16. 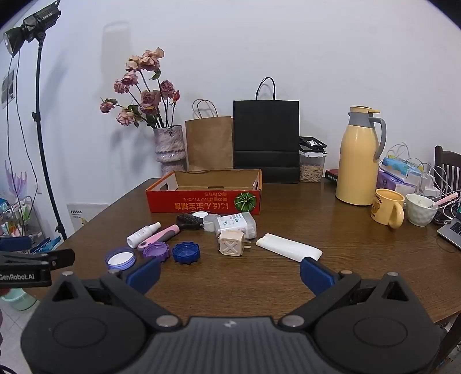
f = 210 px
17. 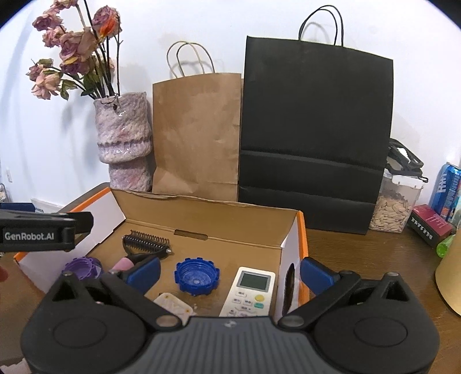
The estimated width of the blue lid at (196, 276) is 54 millimeters.
